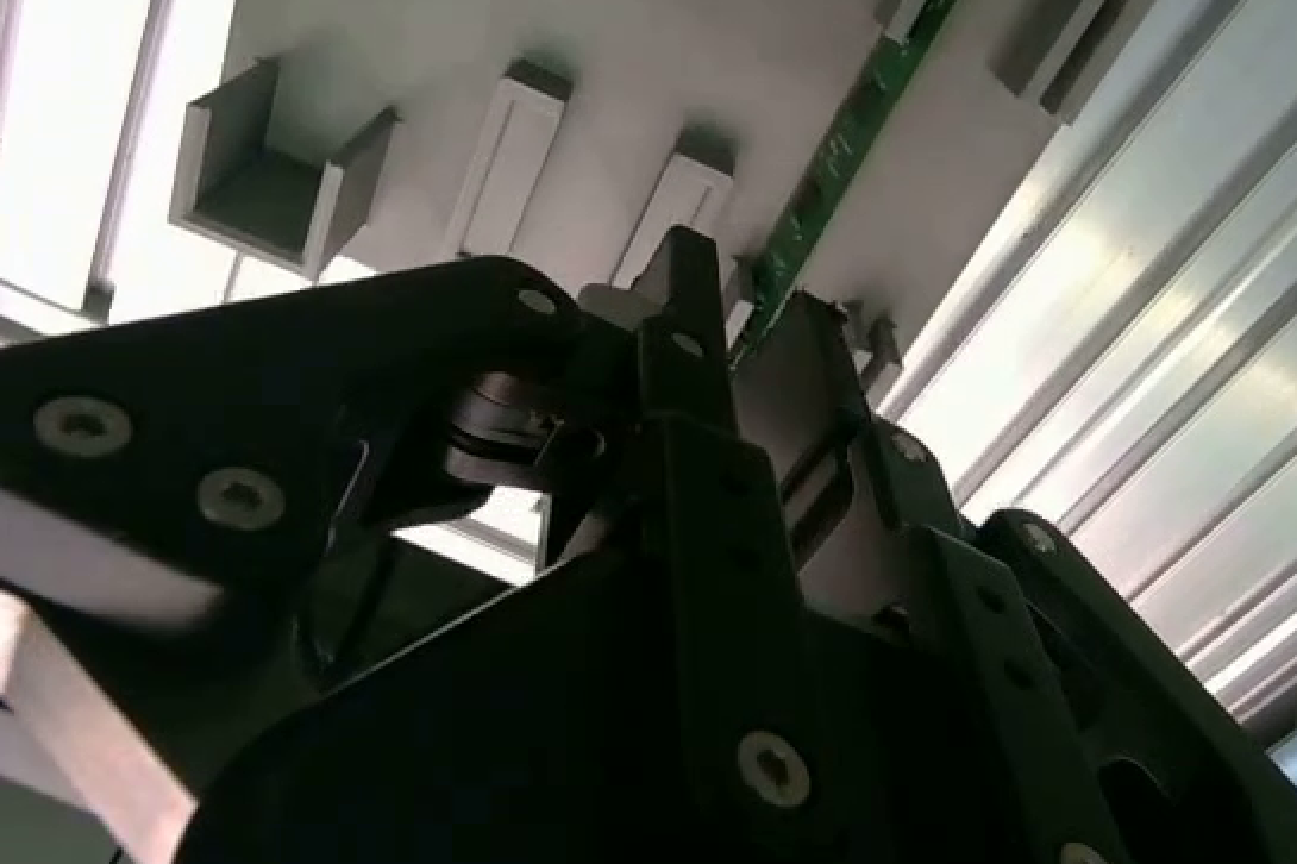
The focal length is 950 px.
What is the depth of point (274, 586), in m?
0.068
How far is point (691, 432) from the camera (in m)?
0.098
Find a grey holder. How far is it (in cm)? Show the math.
Location: (270, 205)
Opposite edges: (185, 126), (372, 204)
Apparent size = √((372 − 185)² + (204 − 126)²) = 203 px
Actual size ≈ 4.8 cm
Depth = focal length × actual size / apparent size = 950 × 4.8 / 203 = 22.5 cm
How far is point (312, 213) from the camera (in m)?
0.248
